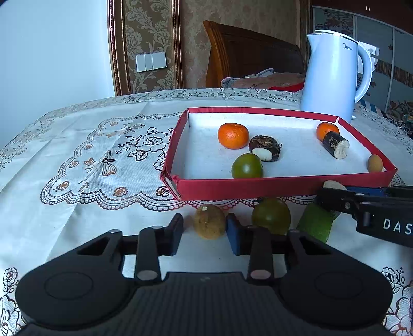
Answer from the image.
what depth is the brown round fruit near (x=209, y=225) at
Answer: Approx. 14.4 centimeters
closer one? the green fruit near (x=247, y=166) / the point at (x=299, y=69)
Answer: The green fruit near (x=247, y=166)
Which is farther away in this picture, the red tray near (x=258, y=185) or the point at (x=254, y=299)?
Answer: The red tray near (x=258, y=185)
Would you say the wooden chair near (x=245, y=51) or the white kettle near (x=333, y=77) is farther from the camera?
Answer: The wooden chair
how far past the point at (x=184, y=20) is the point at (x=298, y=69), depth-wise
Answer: Approx. 110.7 centimeters
